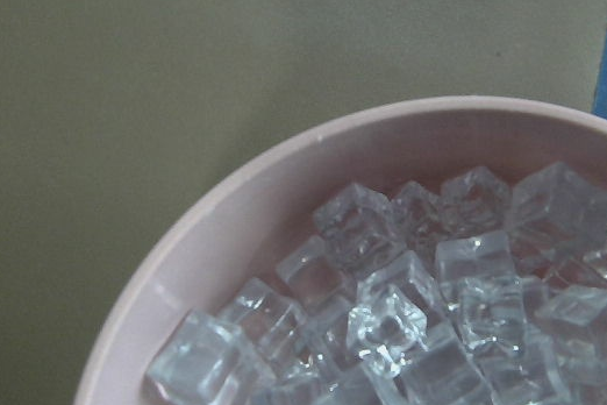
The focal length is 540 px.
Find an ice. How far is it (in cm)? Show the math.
Location: (355, 224)
Endpoints: (343, 189), (375, 271)
Span in the image = √((375 - 343)² + (271 - 189)²) = 88 px
Real span ≈ 3.1 cm
Depth = focal length × real span / span in the image = 540 × 3.1 / 88 = 19.0 cm
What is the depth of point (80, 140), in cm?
22.6
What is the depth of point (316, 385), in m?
0.175
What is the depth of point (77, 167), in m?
0.225
